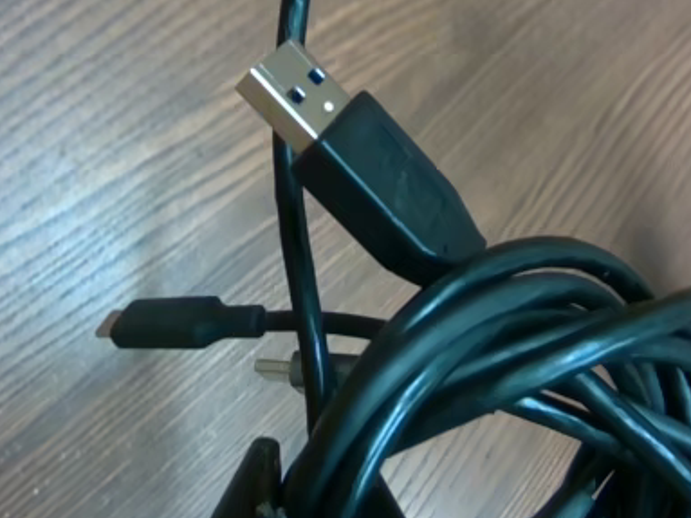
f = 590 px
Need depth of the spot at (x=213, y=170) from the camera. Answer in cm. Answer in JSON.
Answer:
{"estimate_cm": 30.2}
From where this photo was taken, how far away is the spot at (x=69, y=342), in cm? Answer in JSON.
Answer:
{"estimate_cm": 25.9}
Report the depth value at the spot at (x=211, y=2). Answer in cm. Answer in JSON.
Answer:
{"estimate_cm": 31.8}
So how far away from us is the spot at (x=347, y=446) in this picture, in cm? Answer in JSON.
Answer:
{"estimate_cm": 8.3}
